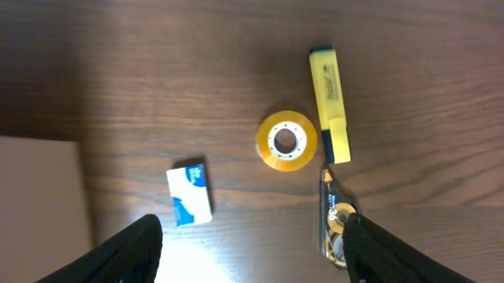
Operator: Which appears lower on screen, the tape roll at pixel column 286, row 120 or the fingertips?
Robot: the fingertips
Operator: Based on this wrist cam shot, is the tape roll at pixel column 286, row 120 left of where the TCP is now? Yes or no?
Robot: no
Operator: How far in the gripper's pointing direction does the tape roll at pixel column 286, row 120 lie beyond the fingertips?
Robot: 150 millimeters
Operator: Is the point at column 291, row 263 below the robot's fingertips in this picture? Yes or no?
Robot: yes
